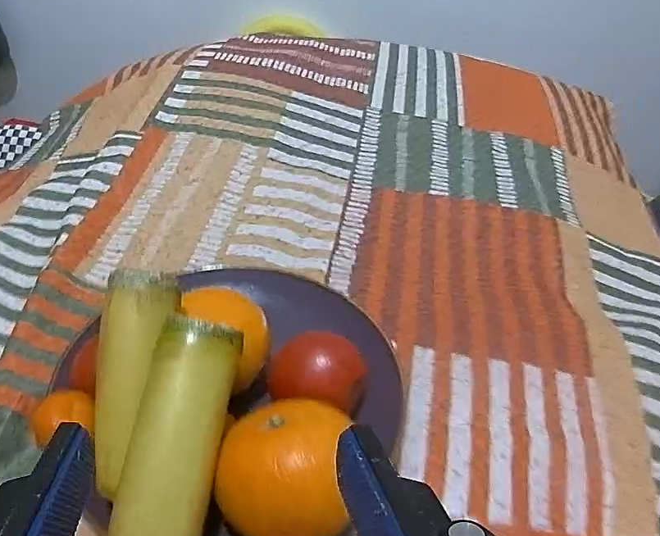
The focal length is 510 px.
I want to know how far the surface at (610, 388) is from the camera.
I'd estimate 28.4 cm.
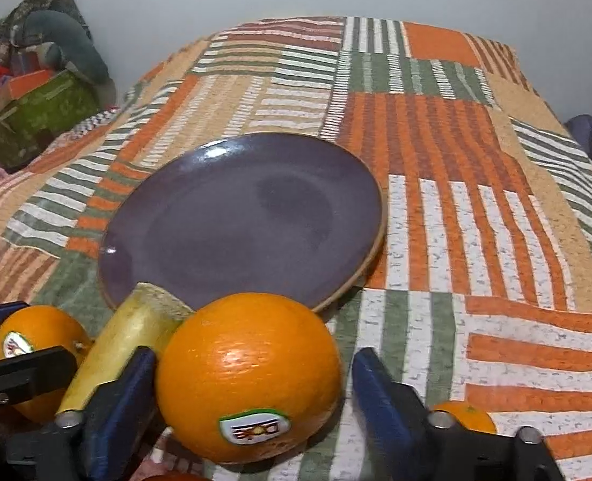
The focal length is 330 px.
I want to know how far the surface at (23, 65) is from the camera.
I'd estimate 90.7 cm.
